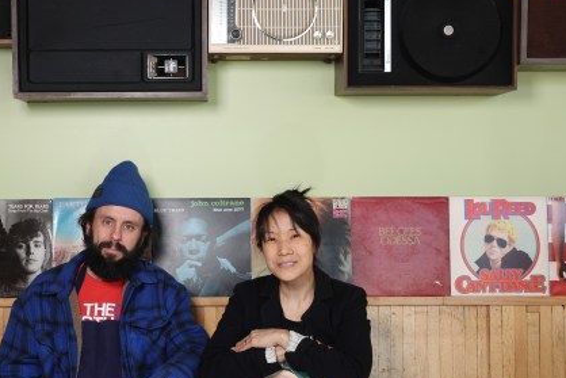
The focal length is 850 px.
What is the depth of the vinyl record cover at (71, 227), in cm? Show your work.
Edges: (64, 198), (64, 262)
Actual span ≈ 23.8 cm
Apparent span = 262 - 198 = 64 px
Depth = focal length * actual span / apparent span = 850 * 23.8 / 64 = 316.1 cm
